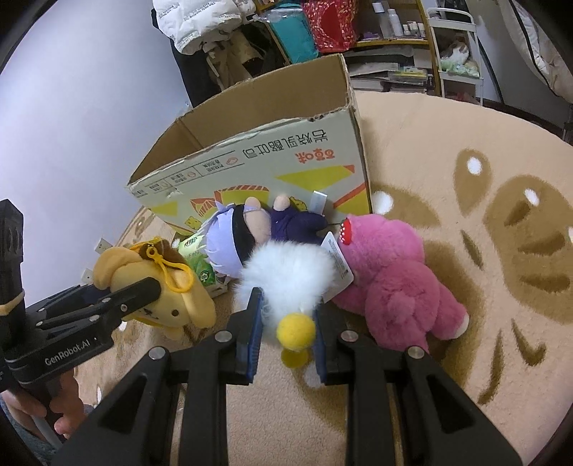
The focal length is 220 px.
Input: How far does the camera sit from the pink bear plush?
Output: 11.8 cm
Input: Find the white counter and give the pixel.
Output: I can't see the white counter here.
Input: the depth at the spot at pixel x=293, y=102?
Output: 23.1 cm
